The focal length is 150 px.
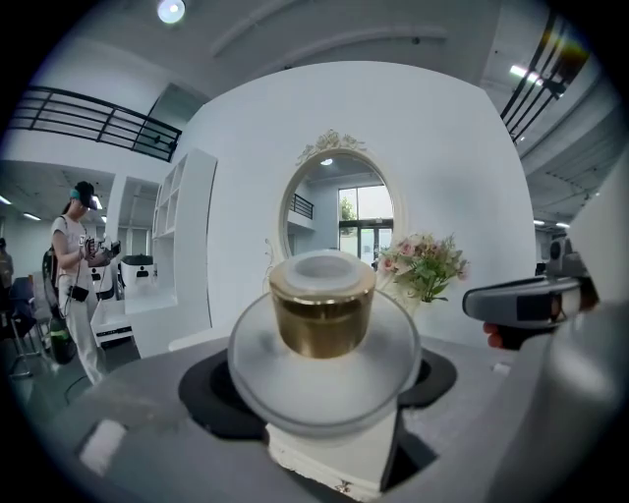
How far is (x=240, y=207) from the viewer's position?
2.570 feet

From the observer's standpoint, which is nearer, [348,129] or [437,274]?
[437,274]

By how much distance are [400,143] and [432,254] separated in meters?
0.442

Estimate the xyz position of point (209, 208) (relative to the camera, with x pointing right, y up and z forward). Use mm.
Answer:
(-827, 350, 973)

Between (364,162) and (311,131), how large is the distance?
13.18 inches

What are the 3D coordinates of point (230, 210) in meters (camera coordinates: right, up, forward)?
(-0.540, 0.271, 0.830)

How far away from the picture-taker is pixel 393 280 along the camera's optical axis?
43.5 cm

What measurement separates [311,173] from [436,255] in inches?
22.22

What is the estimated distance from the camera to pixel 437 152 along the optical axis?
0.383m

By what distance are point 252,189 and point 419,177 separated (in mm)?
788

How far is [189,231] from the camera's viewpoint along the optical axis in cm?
84.8

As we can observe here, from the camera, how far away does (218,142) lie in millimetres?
1004

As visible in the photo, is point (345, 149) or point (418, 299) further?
point (345, 149)

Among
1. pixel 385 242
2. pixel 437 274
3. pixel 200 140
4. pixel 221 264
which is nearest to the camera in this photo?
pixel 437 274

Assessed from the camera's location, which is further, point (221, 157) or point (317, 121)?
point (221, 157)

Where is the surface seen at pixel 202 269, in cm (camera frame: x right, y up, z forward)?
(-85.6, -11.9, 95.0)

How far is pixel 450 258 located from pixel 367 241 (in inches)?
10.52

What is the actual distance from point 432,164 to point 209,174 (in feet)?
4.610

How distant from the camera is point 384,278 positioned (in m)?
0.438

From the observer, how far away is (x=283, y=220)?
0.624 m

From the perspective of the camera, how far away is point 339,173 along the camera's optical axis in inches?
21.61

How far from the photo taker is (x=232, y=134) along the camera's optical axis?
911 millimetres

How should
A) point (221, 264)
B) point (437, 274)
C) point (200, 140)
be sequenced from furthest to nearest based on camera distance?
point (200, 140) > point (221, 264) > point (437, 274)
